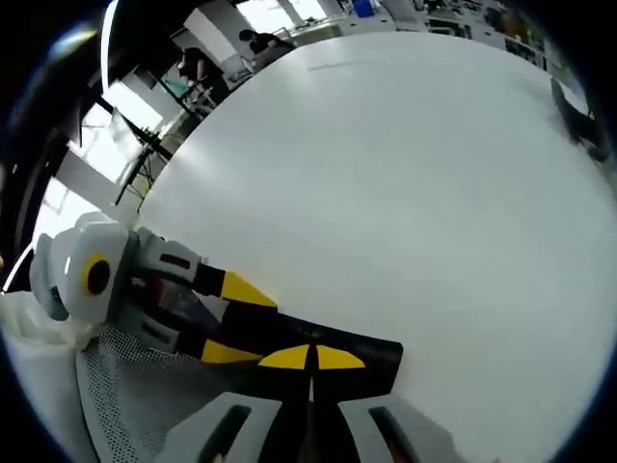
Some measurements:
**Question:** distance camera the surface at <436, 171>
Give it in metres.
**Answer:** Around 0.152 metres.

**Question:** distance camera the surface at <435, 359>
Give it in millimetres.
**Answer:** 101 millimetres, roughly.

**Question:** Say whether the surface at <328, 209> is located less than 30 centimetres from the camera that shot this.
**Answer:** yes

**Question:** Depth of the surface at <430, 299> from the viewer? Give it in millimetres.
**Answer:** That's 119 millimetres.

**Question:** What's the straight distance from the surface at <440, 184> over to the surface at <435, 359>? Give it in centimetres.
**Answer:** roughly 14.1 centimetres

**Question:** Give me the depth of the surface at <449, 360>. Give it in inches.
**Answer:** 3.8 inches.

